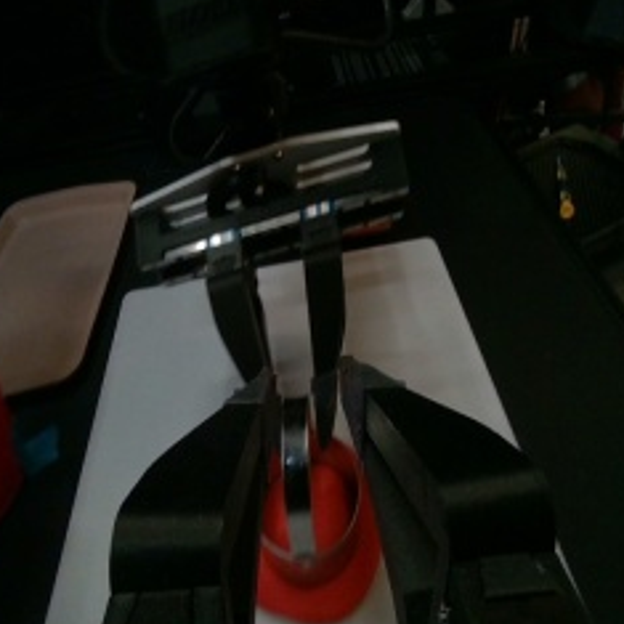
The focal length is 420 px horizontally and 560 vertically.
Distance, the point at (216,489) to the point at (354,574) in centimetres? Number only.
Answer:
14.0
Distance, the point at (290,314) to the point at (601,65) in centimetres? Number only.
Answer:
46.9
Distance, the point at (112,221) to the point at (537,354) in centimetres? Number only.
Answer:
39.1
Find the distance between the point at (537,354) and the camera. In centimetres, please. Number only.
Answer:
28.1
